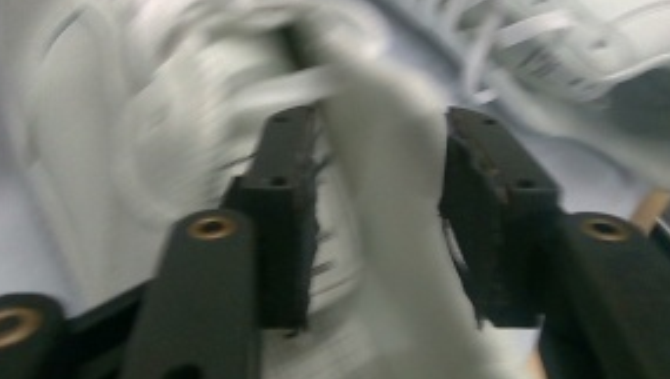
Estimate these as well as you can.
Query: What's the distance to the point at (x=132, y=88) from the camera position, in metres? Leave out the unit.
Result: 0.105
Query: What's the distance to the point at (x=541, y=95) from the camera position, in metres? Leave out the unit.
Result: 0.249
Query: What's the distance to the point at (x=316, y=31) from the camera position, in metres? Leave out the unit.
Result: 0.129
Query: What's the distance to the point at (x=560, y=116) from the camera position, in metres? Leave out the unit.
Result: 0.267
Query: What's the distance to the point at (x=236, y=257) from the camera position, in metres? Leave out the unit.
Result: 0.070
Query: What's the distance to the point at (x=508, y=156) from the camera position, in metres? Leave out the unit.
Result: 0.089
